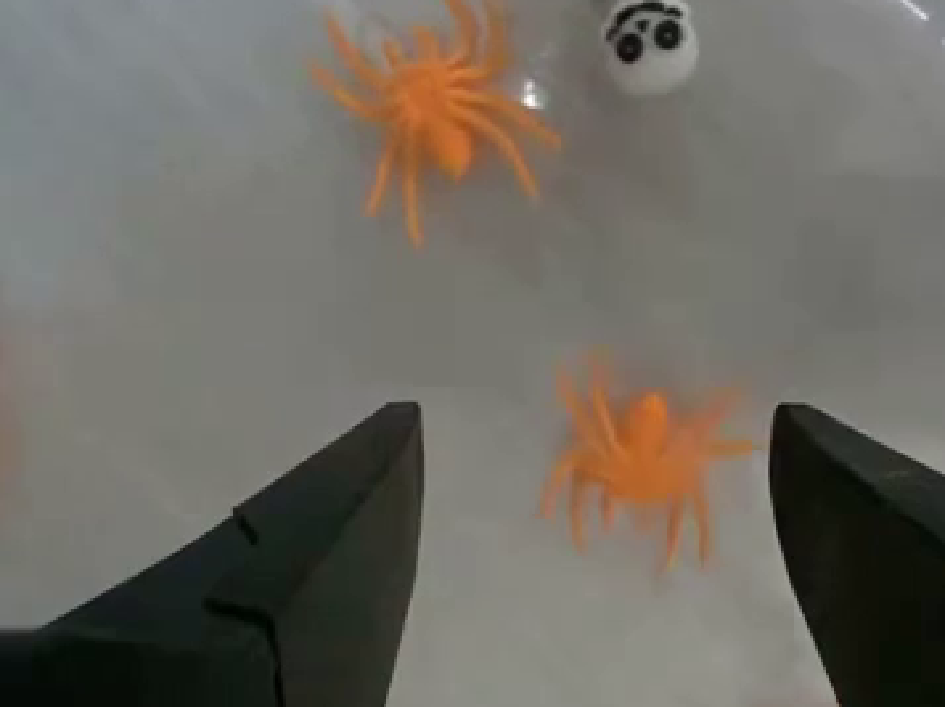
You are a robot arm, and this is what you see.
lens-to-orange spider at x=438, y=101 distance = 113 mm.
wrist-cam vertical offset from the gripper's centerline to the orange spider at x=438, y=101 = 41 mm up.
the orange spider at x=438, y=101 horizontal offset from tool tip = 23 mm to the left.
